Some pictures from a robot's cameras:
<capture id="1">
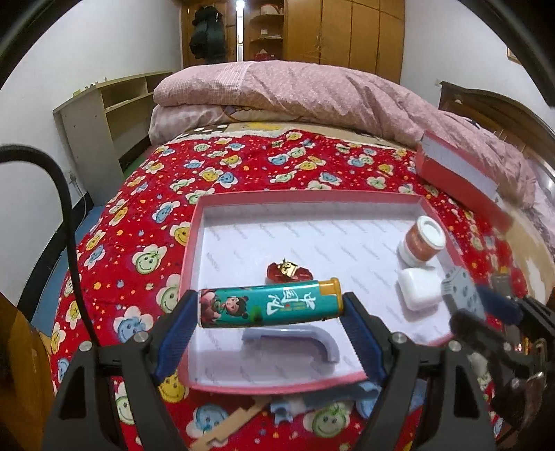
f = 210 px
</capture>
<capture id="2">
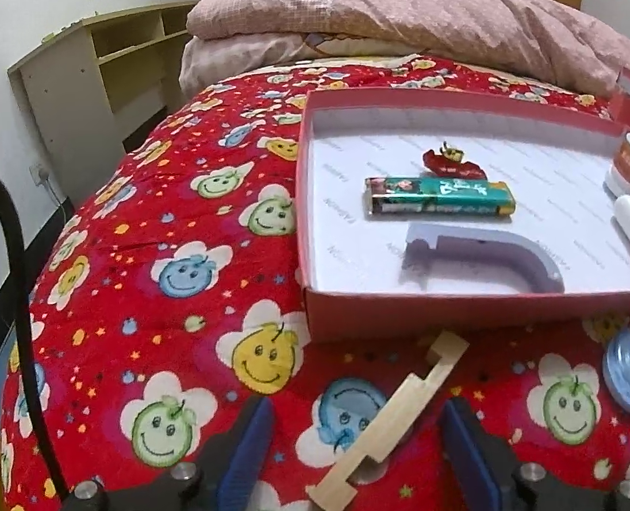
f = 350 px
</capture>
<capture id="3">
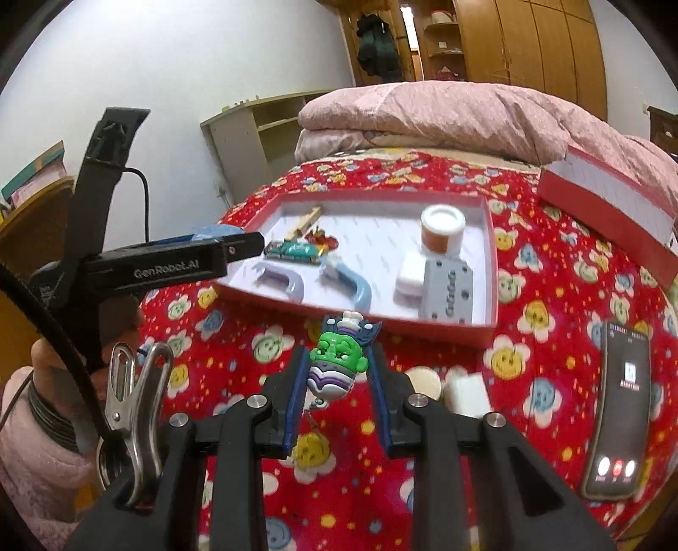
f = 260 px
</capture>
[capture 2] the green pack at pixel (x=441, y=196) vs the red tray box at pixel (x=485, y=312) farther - the green pack
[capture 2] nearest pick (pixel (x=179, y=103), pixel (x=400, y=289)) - pixel (x=400, y=289)
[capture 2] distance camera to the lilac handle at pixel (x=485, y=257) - 0.144 metres
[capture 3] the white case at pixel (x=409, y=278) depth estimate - 0.212 metres
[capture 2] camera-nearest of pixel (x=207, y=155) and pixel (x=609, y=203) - pixel (x=609, y=203)
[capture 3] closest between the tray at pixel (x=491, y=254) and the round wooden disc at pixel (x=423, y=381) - the round wooden disc
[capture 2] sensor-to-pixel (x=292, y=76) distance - 0.444 metres
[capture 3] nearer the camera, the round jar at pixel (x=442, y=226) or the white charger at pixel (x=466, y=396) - the white charger
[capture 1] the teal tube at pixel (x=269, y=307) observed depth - 0.107 metres
